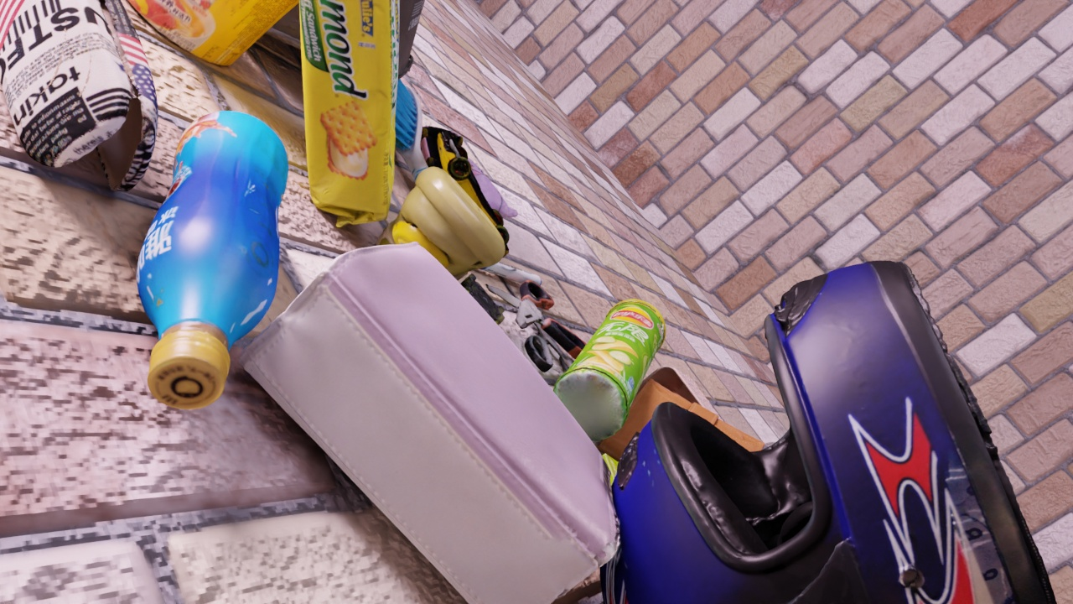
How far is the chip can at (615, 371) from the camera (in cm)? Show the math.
Edge pixels: (658, 311), (577, 420)
True size parallel to the image plane ≈ 13.7 cm
Size in the image = √((658 - 577)² + (420 - 311)²) = 136 px
Focal length ≈ 770 px
Depth = focal length · true size / size in the image = 770 · 13.7 / 136 = 77.6 cm
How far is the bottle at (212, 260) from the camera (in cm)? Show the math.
Edge pixels: (222, 110), (194, 409)
True size parallel to the image plane ≈ 15.5 cm
Size in the image = √((222 - 194)² + (409 - 110)²) = 300 px
Depth = focal length · true size / size in the image = 770 · 15.5 / 300 = 39.8 cm
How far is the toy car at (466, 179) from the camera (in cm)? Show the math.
Edge pixels: (437, 128), (504, 256)
True size parallel to the image plane ≈ 15.8 cm
Size in the image = √((504 - 437)² + (256 - 128)²) = 144 px
Depth = focal length · true size / size in the image = 770 · 15.8 / 144 = 84.5 cm
